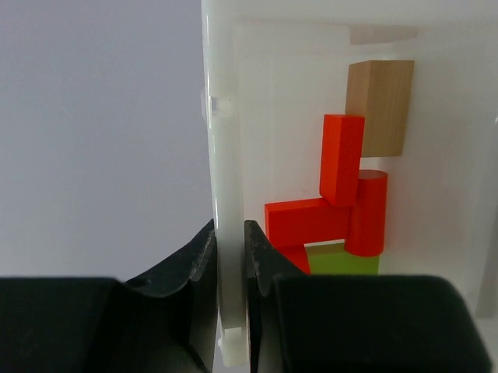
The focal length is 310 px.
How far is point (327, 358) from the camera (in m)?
0.03
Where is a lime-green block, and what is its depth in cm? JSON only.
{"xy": [336, 262], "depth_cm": 19.9}
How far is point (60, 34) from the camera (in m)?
0.48
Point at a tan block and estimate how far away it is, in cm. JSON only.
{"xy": [379, 85], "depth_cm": 17.0}
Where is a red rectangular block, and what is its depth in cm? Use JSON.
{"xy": [301, 221], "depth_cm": 18.6}
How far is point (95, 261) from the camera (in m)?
0.52
